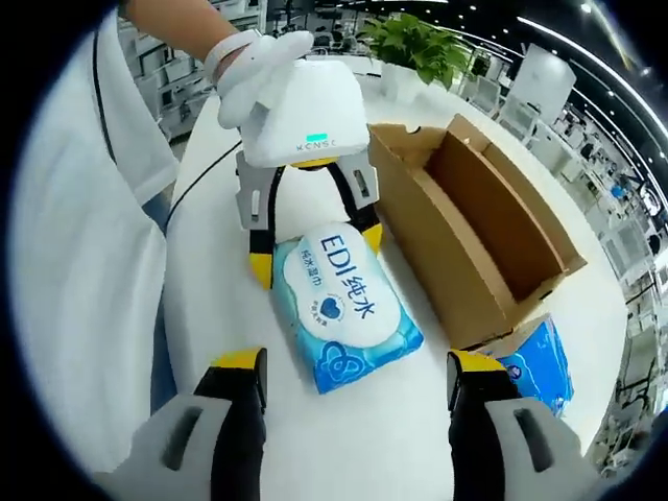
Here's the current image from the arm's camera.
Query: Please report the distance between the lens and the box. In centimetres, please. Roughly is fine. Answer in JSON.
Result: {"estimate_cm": 29}
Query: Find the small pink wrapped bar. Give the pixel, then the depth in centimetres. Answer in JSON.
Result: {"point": null, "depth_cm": null}
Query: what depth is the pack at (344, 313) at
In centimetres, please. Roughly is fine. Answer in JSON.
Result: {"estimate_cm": 15}
